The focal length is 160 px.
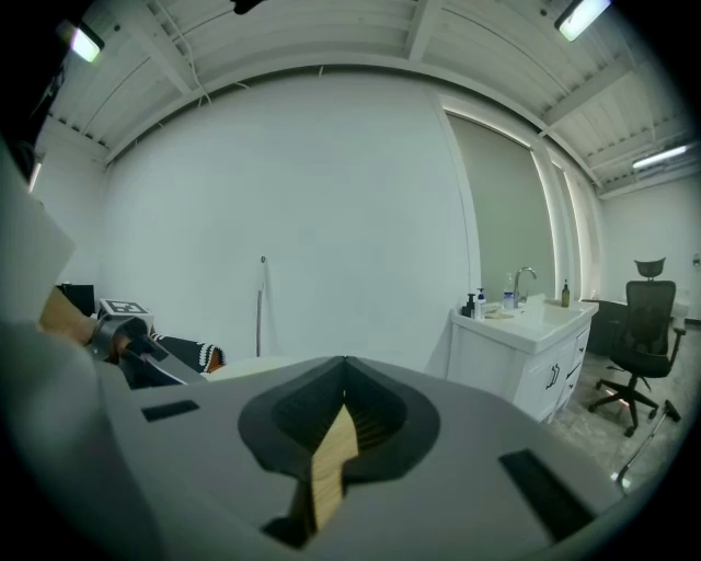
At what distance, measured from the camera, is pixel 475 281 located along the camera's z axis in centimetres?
82.4

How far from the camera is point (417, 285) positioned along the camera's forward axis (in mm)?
812

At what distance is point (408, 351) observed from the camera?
0.811m

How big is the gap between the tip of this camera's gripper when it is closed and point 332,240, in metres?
0.740

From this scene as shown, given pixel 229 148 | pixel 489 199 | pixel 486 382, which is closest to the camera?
pixel 486 382

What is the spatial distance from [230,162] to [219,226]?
0.432 m

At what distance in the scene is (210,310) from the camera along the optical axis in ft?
2.584

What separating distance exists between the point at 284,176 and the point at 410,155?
736mm

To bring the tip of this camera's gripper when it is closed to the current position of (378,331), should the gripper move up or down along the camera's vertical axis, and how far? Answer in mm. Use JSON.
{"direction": "down", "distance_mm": 212}

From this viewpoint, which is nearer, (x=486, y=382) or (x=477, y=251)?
(x=486, y=382)

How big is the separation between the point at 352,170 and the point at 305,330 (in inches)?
34.59

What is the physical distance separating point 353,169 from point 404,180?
288 millimetres

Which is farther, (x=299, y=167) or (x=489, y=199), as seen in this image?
(x=489, y=199)

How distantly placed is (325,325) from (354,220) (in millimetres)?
544

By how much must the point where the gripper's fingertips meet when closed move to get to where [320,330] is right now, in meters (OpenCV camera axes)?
(-0.140, 0.204, 0.693)

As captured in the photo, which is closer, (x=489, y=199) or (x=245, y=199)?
(x=245, y=199)

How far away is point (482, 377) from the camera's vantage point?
55.9 centimetres

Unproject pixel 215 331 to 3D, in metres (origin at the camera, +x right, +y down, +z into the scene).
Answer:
(-0.786, 0.308, 0.789)

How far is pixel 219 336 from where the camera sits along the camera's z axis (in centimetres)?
78.9

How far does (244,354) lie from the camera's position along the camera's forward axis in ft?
2.598

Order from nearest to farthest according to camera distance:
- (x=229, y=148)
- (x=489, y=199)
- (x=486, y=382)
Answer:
(x=486, y=382)
(x=229, y=148)
(x=489, y=199)

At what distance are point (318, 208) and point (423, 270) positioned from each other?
0.624 metres

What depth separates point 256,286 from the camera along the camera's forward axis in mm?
794

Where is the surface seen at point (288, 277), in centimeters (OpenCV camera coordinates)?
(-30.4, -0.6, 79.7)

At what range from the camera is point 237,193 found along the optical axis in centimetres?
78.7

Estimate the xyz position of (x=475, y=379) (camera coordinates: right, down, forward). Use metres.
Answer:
(0.593, 0.474, 0.596)

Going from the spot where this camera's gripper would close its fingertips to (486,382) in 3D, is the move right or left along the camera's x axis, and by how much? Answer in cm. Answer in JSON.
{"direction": "right", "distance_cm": 60.3}
